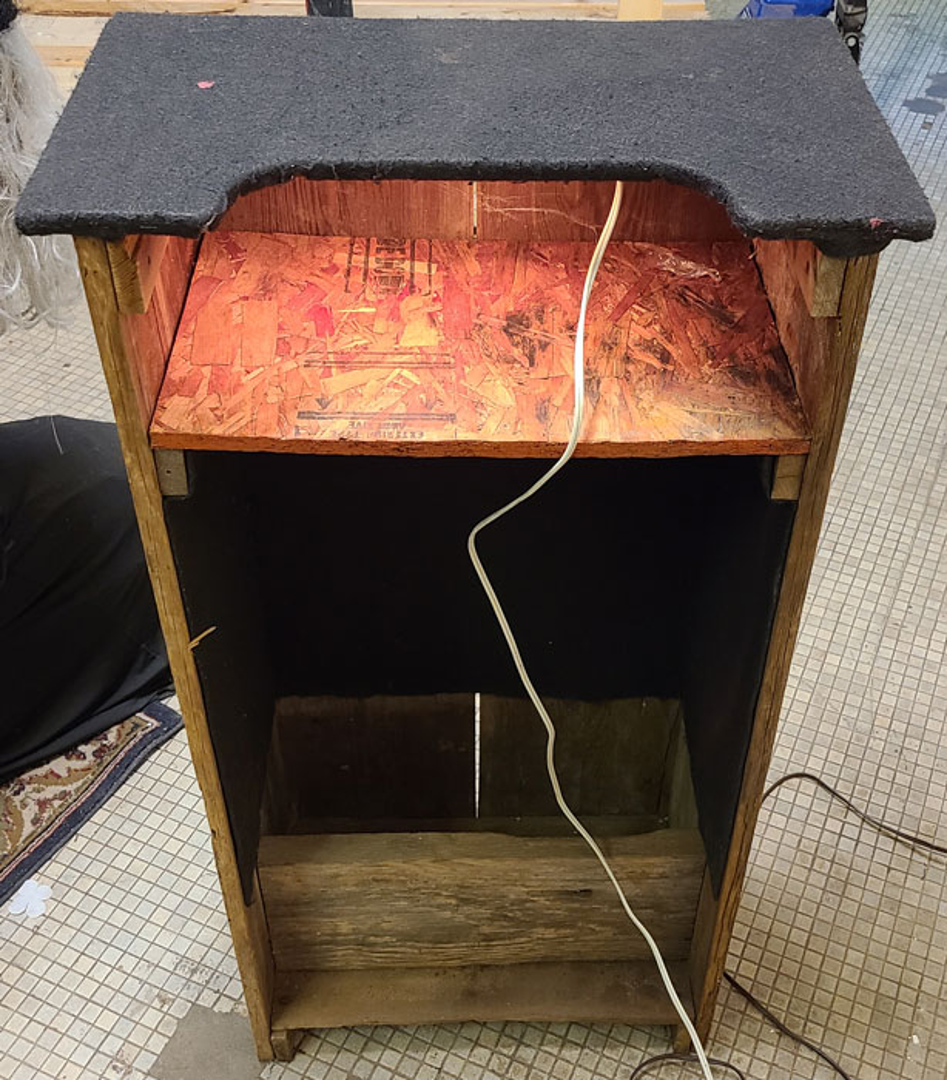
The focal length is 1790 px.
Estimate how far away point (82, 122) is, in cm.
148.6
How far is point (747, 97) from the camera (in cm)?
153.5
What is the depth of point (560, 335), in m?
1.617
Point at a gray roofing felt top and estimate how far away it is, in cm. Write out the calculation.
Location: (474, 119)
Edges: (60, 119), (893, 138)
Apparent size = sqrt((893 - 60)^2 + (138 - 119)^2) = 833 px
Actual size: about 69.6 cm
Depth = focal length * actual size / apparent size = 1790 * 69.6 / 833 = 149.6 cm
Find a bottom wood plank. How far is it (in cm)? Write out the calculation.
Location: (472, 900)
Edges: (266, 903), (697, 894)
Apparent size = sqrt((697 - 266)^2 + (903 - 894)^2) = 431 px
Actual size: about 48.6 cm
Depth = focal length * actual size / apparent size = 1790 * 48.6 / 431 = 201.8 cm
